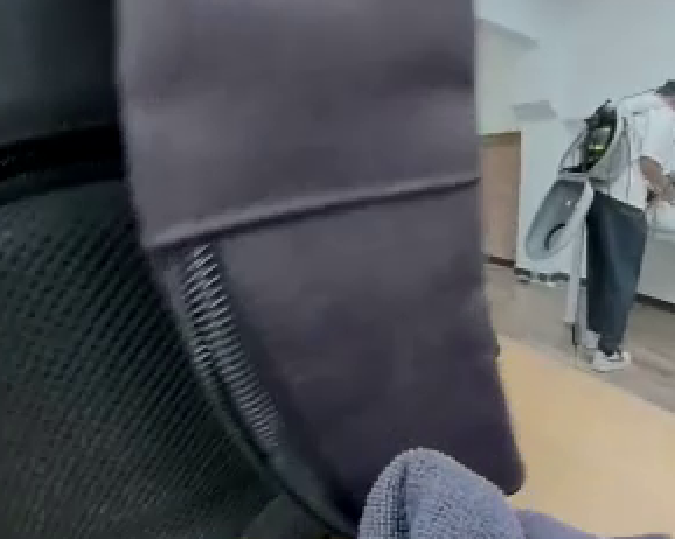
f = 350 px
Could you check which is nearer to the camera, the spot at (620, 351) or the spot at (557, 131)?
The spot at (620, 351)
How far from the camera would you say the spot at (536, 178) is? Use m. A rough figure will do.
Approx. 3.1 meters
Which object lies further away from the lens, the spot at (641, 376) or the spot at (533, 318)?
The spot at (533, 318)
Camera distance of the spot at (608, 269)? Use m. A rough figure will do.
Approx. 1.5 meters
Estimate, in the real 3D scene, the distance from the spot at (608, 269) to the spot at (500, 178). Use m. A rough figure will do.
Approx. 2.3 meters
How far is the spot at (536, 178) located from the spot at (620, 351)? Use m. A rough figure will do.
Approx. 2.0 meters
depth of the spot at (500, 178)
Use m. A rough figure will do.
Approx. 3.6 meters
